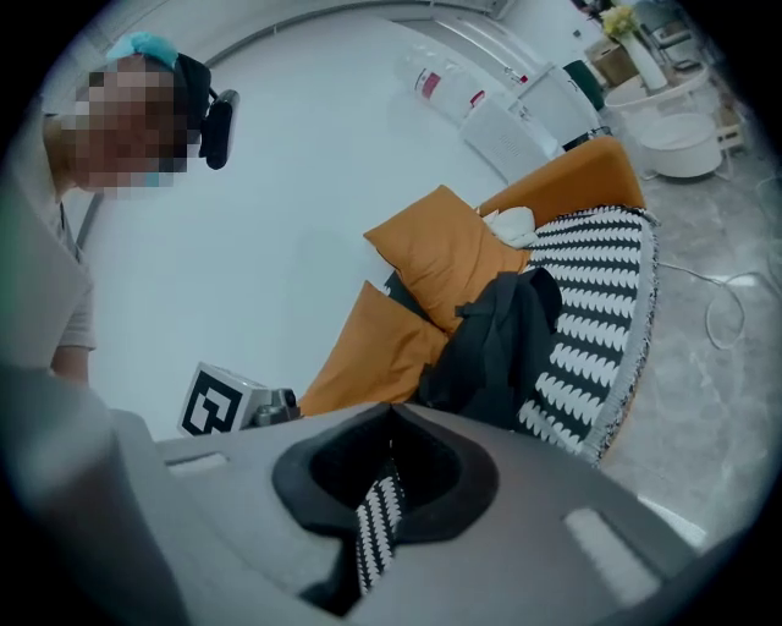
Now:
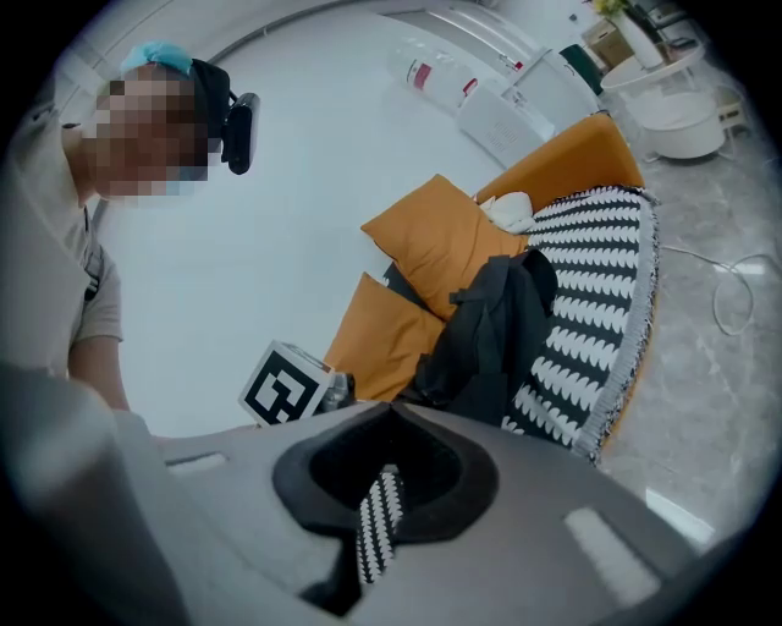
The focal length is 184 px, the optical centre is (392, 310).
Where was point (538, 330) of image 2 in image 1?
[542, 346]
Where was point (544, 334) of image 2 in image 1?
[548, 350]
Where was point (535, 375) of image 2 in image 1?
[539, 391]
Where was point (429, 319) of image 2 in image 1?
[431, 331]
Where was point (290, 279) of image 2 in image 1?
[289, 284]
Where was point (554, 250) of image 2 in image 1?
[557, 266]
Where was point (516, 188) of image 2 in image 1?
[520, 203]
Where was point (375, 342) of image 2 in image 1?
[377, 353]
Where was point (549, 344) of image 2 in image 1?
[552, 360]
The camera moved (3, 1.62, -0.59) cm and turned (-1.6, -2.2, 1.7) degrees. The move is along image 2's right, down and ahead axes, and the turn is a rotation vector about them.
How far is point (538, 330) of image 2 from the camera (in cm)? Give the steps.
Same point in image 1: (542, 346)
Lens distortion: too large to triangulate
Depth ~ 27.4 cm
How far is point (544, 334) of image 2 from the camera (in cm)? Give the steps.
Same point in image 1: (548, 350)
Lens distortion: too large to triangulate
Depth ~ 27.8 cm
